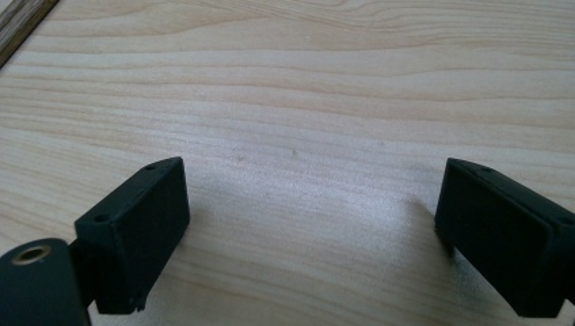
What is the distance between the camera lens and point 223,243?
0.321 feet

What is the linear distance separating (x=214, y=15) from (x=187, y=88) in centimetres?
4.8

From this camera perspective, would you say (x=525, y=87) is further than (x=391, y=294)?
Yes

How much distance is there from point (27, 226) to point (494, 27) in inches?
8.53

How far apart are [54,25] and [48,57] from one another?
2.3 cm

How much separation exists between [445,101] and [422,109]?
1.2 cm

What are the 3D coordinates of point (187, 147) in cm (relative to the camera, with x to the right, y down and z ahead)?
(-3.8, -0.6, 11.4)

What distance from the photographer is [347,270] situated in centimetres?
9.4

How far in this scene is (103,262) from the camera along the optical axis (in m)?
0.060

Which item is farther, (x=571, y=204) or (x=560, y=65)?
(x=560, y=65)

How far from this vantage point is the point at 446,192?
0.278ft

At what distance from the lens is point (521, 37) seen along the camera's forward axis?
0.143m

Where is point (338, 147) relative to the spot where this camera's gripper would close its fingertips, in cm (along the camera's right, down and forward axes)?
(1.1, -1.2, 0.2)

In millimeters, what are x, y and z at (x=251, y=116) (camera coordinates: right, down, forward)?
(-14, -19, 121)

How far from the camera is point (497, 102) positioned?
0.410 feet

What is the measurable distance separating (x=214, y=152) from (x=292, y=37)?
7.0cm

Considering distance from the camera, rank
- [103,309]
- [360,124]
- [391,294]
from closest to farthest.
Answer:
1. [103,309]
2. [391,294]
3. [360,124]

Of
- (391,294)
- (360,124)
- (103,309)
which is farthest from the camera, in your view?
(360,124)

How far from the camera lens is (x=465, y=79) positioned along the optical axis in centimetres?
13.1

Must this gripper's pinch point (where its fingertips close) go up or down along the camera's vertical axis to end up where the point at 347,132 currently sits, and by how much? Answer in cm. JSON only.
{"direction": "up", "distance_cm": 1.9}

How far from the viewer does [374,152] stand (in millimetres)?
114

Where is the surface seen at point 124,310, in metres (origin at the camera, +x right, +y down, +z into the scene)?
(-0.035, 0.032, 0.063)

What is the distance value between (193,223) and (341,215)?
0.051m

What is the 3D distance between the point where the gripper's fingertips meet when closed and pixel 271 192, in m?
0.016

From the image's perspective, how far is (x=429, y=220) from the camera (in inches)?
4.01

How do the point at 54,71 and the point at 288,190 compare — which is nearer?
the point at 288,190

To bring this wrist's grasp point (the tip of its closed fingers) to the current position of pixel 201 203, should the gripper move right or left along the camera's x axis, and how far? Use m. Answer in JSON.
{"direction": "left", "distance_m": 0.039}
